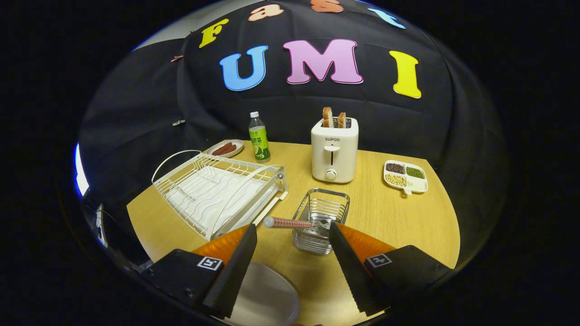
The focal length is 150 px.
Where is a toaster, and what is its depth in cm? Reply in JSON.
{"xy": [335, 141], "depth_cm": 33.3}
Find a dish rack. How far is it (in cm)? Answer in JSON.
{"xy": [218, 189], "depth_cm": 40.1}
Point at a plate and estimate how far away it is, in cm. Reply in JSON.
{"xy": [236, 141], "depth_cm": 72.0}
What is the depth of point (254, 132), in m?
0.470
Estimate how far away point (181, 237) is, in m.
0.248
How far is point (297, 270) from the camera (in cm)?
19.4
